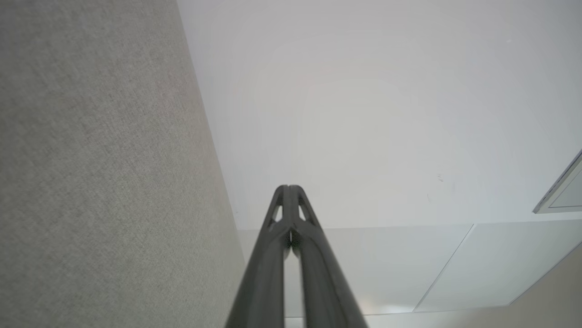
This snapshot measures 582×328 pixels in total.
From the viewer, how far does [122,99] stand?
0.173 metres

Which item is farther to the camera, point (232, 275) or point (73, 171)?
point (232, 275)

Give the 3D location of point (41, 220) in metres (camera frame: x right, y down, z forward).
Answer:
(-0.136, 0.035, 0.115)

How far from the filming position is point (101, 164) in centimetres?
15.3

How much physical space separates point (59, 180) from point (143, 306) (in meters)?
0.131

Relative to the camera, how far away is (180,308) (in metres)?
0.239

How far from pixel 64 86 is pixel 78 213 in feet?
0.259

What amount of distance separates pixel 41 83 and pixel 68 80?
0.017 meters

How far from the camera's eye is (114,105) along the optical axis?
16.6 centimetres

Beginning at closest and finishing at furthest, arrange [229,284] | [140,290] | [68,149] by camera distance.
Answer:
[68,149], [140,290], [229,284]

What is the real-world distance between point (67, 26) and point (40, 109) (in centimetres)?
5.8

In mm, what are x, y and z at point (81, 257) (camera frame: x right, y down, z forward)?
(-133, 64, 136)

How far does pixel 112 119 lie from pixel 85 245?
3.51 inches

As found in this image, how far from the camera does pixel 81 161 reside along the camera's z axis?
0.455 feet

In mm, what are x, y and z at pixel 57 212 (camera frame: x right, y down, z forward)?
(-135, 32, 123)

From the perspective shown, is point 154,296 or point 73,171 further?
point 154,296

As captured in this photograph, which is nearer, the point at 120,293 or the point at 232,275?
the point at 120,293

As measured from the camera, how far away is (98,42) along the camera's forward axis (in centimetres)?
15.3

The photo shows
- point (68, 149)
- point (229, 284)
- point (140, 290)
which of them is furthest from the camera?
point (229, 284)

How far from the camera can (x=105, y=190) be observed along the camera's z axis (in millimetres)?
155

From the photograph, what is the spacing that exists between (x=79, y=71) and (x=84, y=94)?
1.5 centimetres

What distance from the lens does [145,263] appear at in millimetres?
190

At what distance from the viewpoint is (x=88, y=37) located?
145mm
